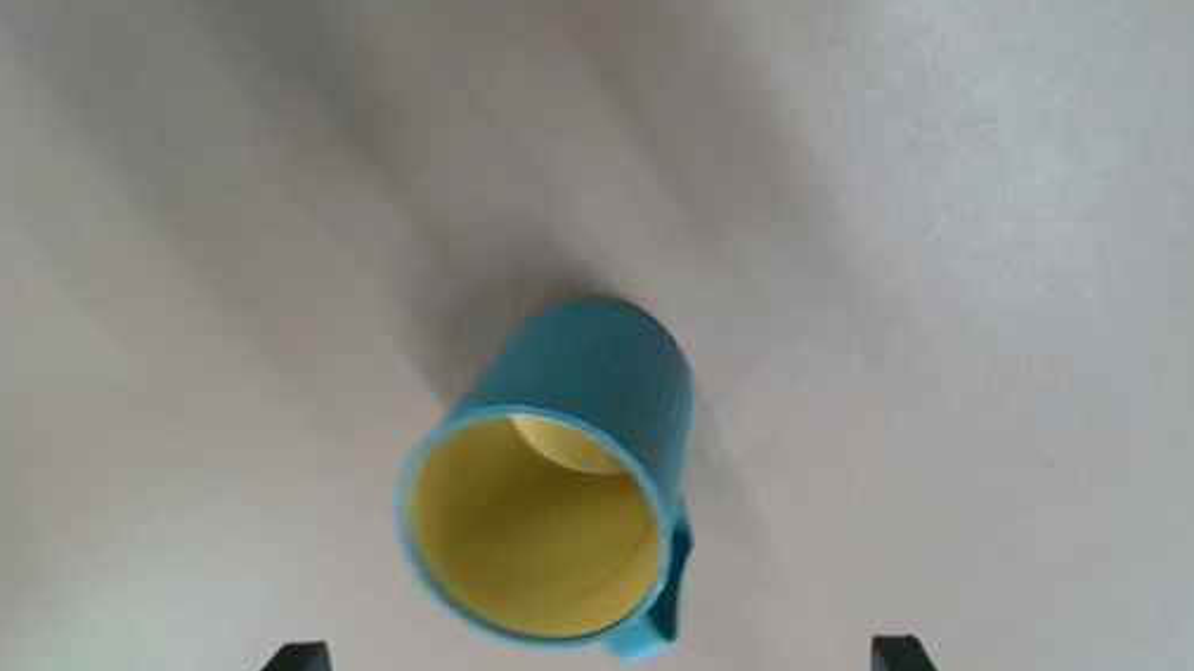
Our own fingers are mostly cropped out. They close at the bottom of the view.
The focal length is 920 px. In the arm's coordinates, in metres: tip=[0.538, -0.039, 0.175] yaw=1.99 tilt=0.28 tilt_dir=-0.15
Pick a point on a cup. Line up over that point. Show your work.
Cup: pixel (540, 504)
Going straight down, the gripper lands at: (702, 316)
Error right in the image ≈ -0.054 m
Error up in the image ≈ -0.059 m
Image right, in the arm's axes = (cos(yaw), sin(yaw)) = (cos(1.99), sin(1.99)) = (-0.407, 0.913)
Image up, in the arm's axes = (-sin(yaw), cos(yaw)) = (-0.913, -0.407)
Move = error right * image right + error up * image up = -0.054 * (-0.407, 0.913) + (-0.059) * (-0.913, -0.407) = (0.076, -0.025) m
Goal = tip + move = (0.538, -0.039) + (0.076, -0.025) = (0.614, -0.064) m
Length of the move = sqrt(0.076^2 + (-0.025)^2) = 0.080 m
Already lined up (within 0.02 m)? 0.080 >= 0.02, so no
